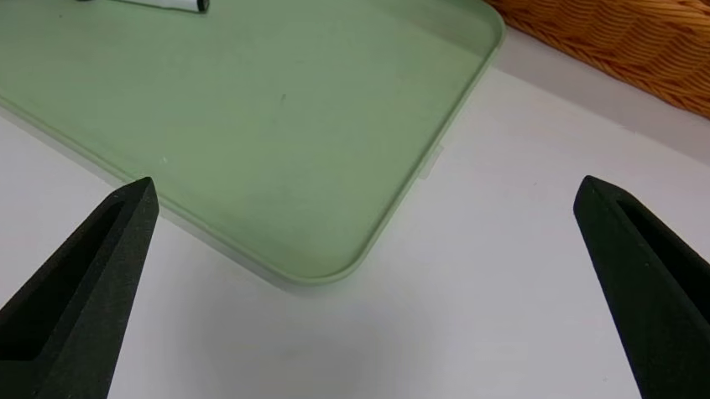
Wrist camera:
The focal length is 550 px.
Could you figure out which of the point at (663, 308) and the point at (200, 41) is farther away?
The point at (200, 41)
Between the point at (311, 322) and the point at (518, 152), what's the distance? Give it in cm.
Around 17.9 centimetres
What depth would a depth sensor at the camera report for the point at (501, 175)? Give it in cm.
Around 35.8 centimetres
the point at (311, 322) vs the point at (336, 12), which is further away
The point at (336, 12)
